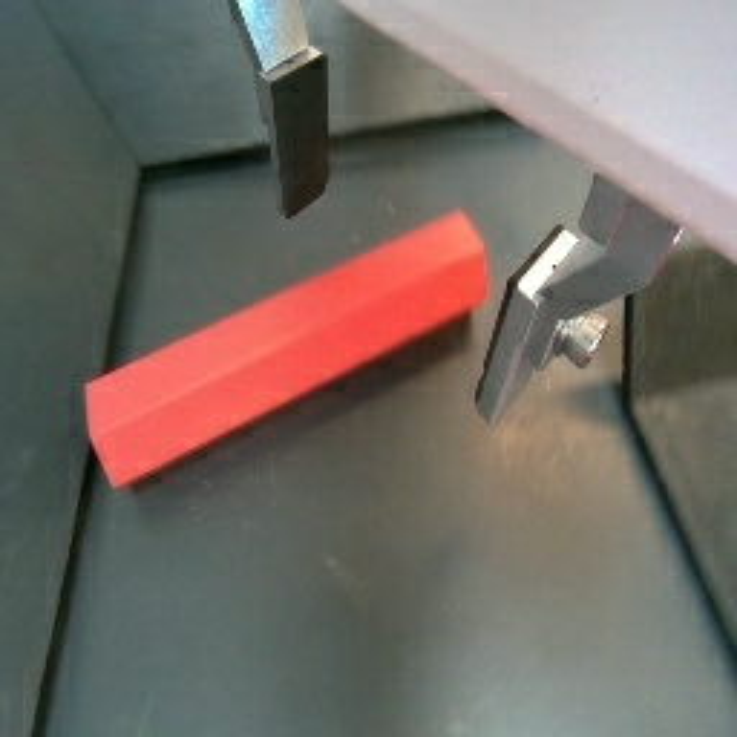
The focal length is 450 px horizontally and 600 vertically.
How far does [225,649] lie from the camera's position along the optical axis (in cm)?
14.2

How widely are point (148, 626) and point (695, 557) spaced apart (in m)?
0.18

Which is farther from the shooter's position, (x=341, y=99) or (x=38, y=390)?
(x=341, y=99)

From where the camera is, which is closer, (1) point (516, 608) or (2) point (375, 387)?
(1) point (516, 608)

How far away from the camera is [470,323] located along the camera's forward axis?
0.20 meters

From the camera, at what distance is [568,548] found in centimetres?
15.3

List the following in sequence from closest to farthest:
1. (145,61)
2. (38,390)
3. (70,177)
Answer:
(38,390)
(70,177)
(145,61)

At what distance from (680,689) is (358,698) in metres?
0.10

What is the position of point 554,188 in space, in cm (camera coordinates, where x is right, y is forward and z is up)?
(10.2, 23.5, 7.2)

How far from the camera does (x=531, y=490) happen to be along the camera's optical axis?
0.16 m

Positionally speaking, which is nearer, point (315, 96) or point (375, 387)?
point (315, 96)

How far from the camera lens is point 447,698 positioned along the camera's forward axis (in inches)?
5.29

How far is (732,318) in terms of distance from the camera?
16.6cm

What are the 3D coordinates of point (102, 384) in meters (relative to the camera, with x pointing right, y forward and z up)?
(-0.088, 0.153, -0.003)

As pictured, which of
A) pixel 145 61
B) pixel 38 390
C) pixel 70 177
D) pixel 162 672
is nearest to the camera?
pixel 162 672

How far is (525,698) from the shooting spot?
134 millimetres

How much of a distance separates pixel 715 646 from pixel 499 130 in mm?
209

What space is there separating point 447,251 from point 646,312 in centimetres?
7.4

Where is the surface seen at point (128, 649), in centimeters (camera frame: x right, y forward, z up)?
(-7.4, 14.3, -6.7)

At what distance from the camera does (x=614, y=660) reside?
13.7 centimetres

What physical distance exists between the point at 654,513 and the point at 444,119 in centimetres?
18.3

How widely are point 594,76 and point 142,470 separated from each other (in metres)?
0.15

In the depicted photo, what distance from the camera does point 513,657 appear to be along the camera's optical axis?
13.9 centimetres
